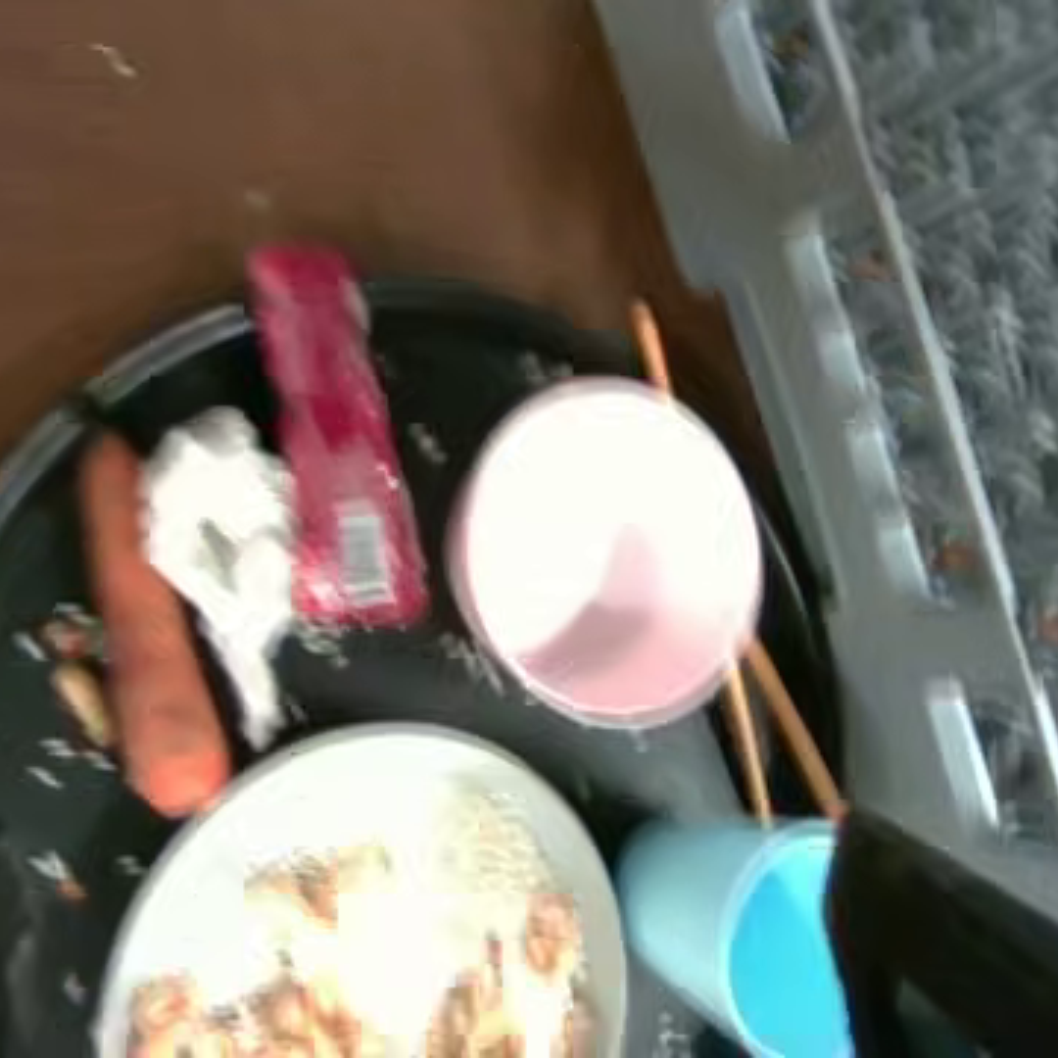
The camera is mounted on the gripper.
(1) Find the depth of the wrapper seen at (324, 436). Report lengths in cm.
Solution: 33 cm or so.
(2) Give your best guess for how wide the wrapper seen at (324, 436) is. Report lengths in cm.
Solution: roughly 4 cm
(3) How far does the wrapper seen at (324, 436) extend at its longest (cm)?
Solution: Around 14 cm, longest side.
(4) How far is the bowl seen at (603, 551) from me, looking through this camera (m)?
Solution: The bowl seen at (603, 551) sits about 0.39 m away.
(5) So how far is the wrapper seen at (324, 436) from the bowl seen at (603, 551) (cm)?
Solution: approx 13 cm
